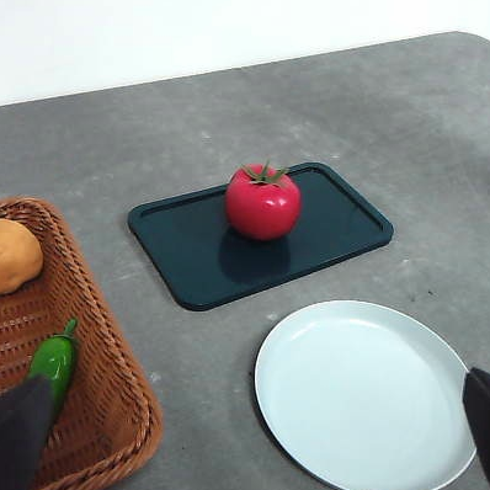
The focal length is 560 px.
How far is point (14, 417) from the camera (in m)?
0.10
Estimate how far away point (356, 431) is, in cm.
44.4
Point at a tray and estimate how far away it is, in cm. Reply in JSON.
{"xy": [191, 251], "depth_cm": 57.6}
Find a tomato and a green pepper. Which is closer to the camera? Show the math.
Tomato: at (262, 201), depth: about 55.5 cm
Green pepper: at (56, 356), depth: about 41.9 cm
Depths: 41.9 < 55.5
Closer to the camera: green pepper
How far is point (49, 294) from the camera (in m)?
0.49
